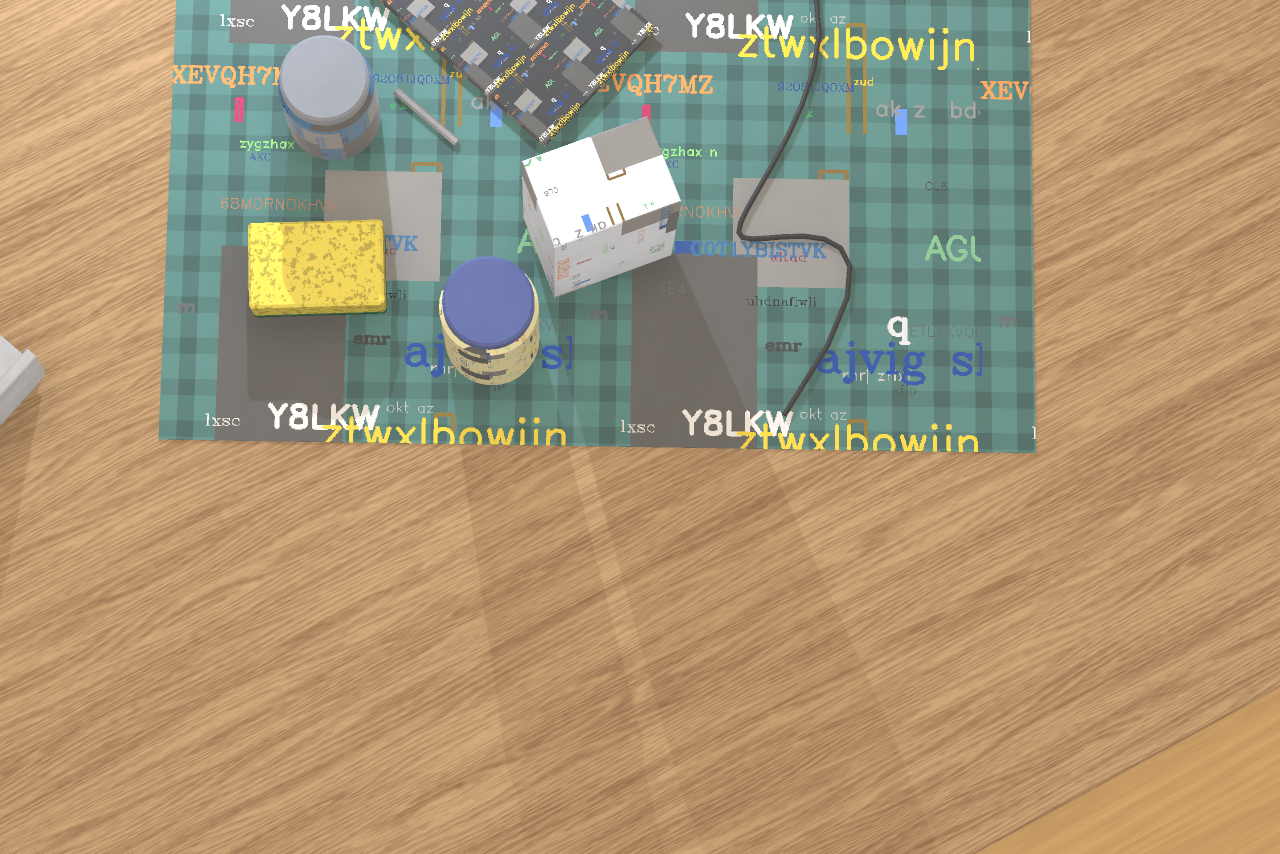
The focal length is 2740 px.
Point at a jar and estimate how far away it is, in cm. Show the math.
Location: (329, 97)
Edges: (283, 108), (375, 87)
Apparent size = sqrt((375 - 283)^2 + (108 - 87)^2) = 94 px
Physical size: about 6.7 cm
Distance from the camera = focal length * physical size / apparent size = 2740 * 6.7 / 94 = 195.3 cm
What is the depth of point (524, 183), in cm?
192.8
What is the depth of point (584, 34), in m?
2.062
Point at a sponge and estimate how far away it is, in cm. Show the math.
Location: (317, 268)
Edges: (248, 270), (385, 266)
Apparent size = sqrt((385 - 248)^2 + (270 - 266)^2) = 137 px
Physical size: about 10.0 cm
Distance from the camera = focal length * physical size / apparent size = 2740 * 10.0 / 137 = 200.0 cm
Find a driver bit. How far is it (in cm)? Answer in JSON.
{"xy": [426, 116], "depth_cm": 205.2}
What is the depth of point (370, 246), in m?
2.005
